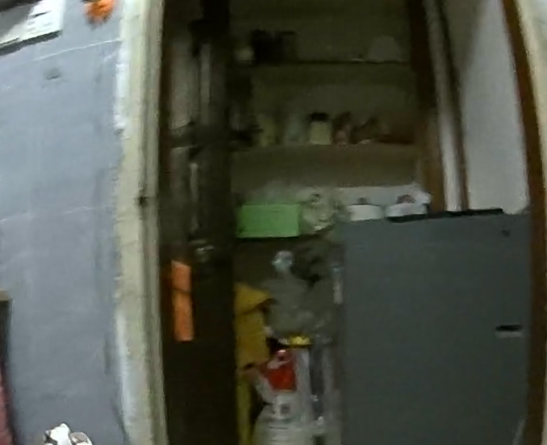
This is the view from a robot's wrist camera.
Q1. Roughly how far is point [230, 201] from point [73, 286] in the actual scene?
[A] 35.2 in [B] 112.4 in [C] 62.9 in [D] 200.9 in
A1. A

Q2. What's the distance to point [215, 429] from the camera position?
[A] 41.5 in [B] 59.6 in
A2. B

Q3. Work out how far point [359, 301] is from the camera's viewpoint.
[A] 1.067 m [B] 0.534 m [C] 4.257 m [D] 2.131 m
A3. A

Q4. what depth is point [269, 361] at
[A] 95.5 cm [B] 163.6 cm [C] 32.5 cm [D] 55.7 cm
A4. B

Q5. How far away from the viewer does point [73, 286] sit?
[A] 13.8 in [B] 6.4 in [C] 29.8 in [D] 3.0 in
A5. C

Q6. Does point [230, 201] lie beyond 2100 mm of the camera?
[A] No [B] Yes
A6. A

